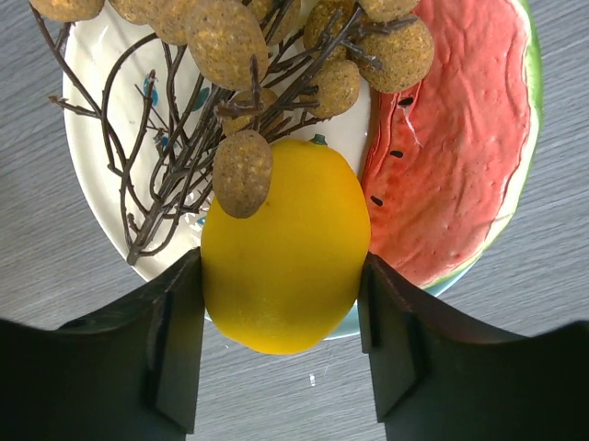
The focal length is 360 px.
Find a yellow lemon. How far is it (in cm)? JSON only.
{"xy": [286, 249], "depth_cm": 11.4}
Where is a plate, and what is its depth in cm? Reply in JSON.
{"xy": [85, 147], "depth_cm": 16.9}
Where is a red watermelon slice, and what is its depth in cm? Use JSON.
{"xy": [451, 138], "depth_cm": 13.1}
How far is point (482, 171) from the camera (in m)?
0.126
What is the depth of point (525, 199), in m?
0.173
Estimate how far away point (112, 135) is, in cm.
13.0
